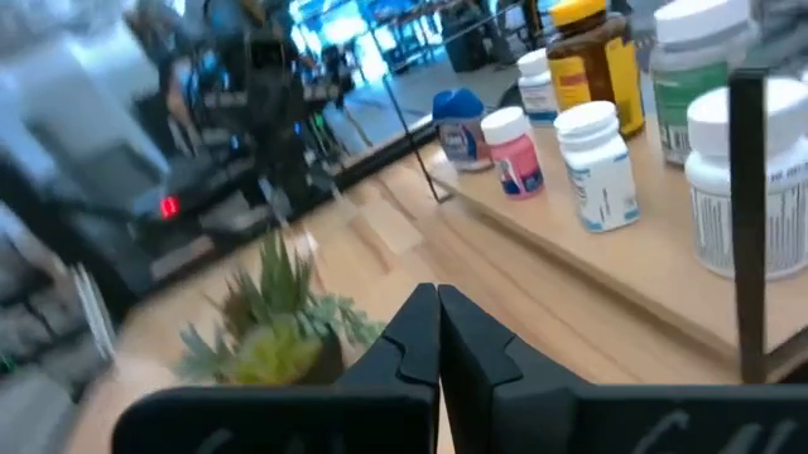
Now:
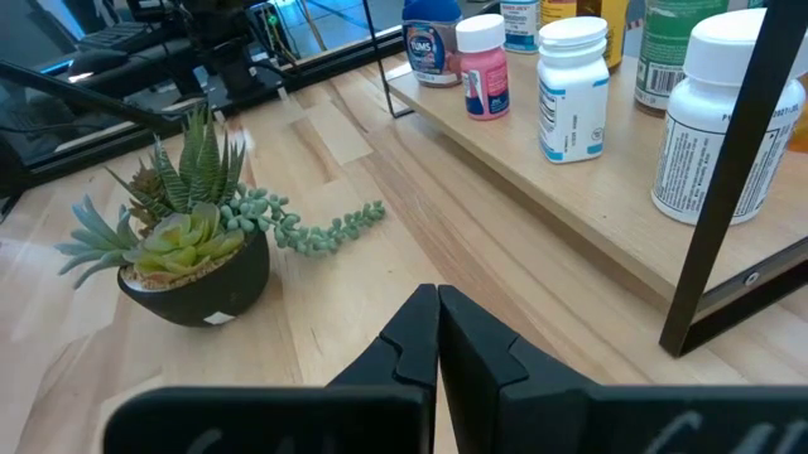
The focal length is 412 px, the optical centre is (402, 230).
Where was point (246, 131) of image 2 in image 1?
[309, 234]
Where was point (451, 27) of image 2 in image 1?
[477, 121]
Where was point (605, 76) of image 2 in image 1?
[623, 151]
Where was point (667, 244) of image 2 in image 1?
[717, 302]
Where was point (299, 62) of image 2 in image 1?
[348, 164]
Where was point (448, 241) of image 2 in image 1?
[507, 319]
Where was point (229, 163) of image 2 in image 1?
[300, 275]
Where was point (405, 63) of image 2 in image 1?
[441, 151]
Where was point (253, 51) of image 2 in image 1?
[307, 157]
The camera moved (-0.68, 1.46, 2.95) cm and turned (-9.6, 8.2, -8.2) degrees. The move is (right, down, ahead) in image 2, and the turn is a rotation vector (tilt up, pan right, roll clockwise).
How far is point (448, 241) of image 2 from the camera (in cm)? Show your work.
In image 1: (507, 319)
Lens distortion: small
Without the rotation = (507, 319) rotated by (9.6, -8.2, 8.2) degrees = (436, 257)
Parallax in y = 257 − 241 = 16 px
Pixels from centre = 257 − 230 = 27 px
Depth = (focal length × move down − pixels from centre × move ahead) ÷ parallax = (412 × 1.46 − 27 × 2.95) ÷ 16 = (601.52 − 79.65) ÷ 16 = 521.87 ÷ 16 = 32.6 cm
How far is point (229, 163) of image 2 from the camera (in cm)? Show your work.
In image 1: (300, 275)
Lens distortion: small
Without the rotation = (300, 275) rotated by (9.6, -8.2, 8.2) degrees = (234, 186)
Parallax in y = 186 − 163 = 23 px
Pixels from centre = 186 − 230 = -44 px
Depth = (focal length × move down − pixels from centre × move ahead) ÷ parallax = (412 × 1.46 − (-44) × 2.95) ÷ 23 = (601.52 − (-129.8)) ÷ 23 = 731.32 ÷ 23 = 31.8 cm
